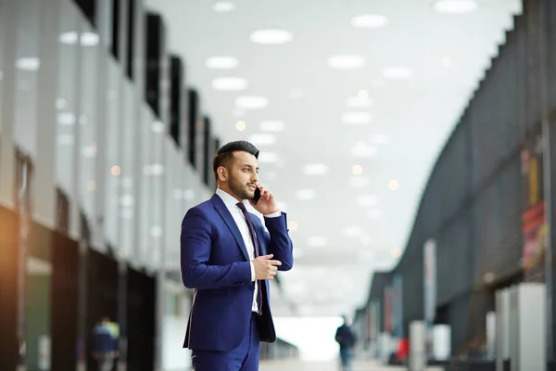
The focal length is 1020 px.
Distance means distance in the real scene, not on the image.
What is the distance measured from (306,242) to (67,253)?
3200cm

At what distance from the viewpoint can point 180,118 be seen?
2136 cm

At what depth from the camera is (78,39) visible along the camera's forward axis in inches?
523

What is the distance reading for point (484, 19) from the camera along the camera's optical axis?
1686cm

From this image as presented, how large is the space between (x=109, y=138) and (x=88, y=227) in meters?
2.14

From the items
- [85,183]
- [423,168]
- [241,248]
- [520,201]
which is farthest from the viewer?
[423,168]

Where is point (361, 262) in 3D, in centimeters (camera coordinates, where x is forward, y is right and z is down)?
(5550, 455, 420)

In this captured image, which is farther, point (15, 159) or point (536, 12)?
point (536, 12)

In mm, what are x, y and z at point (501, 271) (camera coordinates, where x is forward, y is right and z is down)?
(18797, 4110, 1574)

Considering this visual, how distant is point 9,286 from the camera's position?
406 inches

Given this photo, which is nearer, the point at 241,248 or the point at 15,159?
the point at 241,248

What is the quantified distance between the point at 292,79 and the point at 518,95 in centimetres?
479

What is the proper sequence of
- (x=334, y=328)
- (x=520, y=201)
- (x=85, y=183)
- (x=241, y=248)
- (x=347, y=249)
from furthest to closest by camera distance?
(x=347, y=249) > (x=334, y=328) > (x=520, y=201) > (x=85, y=183) > (x=241, y=248)

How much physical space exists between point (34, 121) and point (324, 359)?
3490cm

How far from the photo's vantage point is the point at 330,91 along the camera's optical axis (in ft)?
70.3

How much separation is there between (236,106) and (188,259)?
60.2 feet

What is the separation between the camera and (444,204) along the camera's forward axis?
29.7 m

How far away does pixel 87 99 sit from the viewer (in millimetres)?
14016

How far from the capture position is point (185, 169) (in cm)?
2316

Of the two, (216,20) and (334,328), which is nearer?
(216,20)

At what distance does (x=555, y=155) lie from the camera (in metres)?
14.5

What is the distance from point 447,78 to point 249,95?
4.09 metres

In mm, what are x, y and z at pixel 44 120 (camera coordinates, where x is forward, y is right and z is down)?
(11703, -2676, -747)
